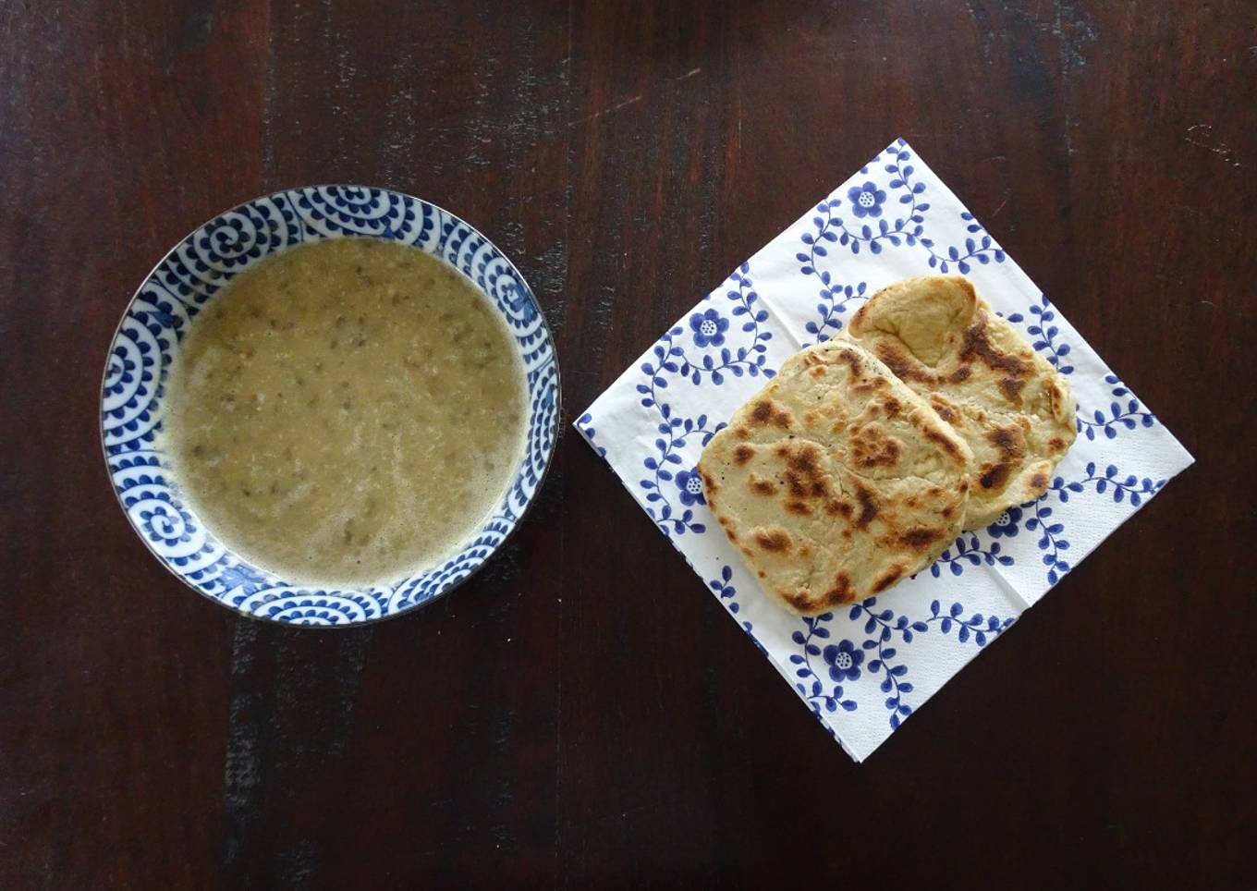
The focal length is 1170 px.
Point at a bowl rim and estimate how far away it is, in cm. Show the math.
Pixel: (451, 586)
Opposite edges: (97, 420), (561, 397)
Span in pixels = sqrt((561 - 97)^2 + (420 - 397)^2) = 465 px
Physical span ≈ 16.1 cm
Depth = focal length * physical span / span in pixels = 1170 * 16.1 / 465 = 40.5 cm
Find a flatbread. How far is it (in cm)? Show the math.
Pixel: (835, 479)
Opposite edges: (722, 527), (953, 432)
Span in pixels = sqrt((953 - 722)^2 + (527 - 432)^2) = 250 px
Physical span ≈ 9.1 cm
Depth = focal length * physical span / span in pixels = 1170 * 9.1 / 250 = 42.6 cm
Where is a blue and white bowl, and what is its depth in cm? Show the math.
Pixel: (180, 311)
Opposite edges: (139, 533), (482, 235)
Span in pixels = sqrt((482 - 139)^2 + (533 - 235)^2) = 454 px
Physical span ≈ 16.1 cm
Depth = focal length * physical span / span in pixels = 1170 * 16.1 / 454 = 41.5 cm
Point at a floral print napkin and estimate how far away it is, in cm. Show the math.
Pixel: (807, 311)
Opposite edges: (762, 250), (988, 642)
Span in pixels = sqrt((988 - 762)^2 + (642 - 250)^2) = 452 px
Physical span ≈ 17.1 cm
Depth = focal length * physical span / span in pixels = 1170 * 17.1 / 452 = 44.3 cm
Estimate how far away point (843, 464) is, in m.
0.42
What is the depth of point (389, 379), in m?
0.42
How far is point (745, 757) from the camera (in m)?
0.44
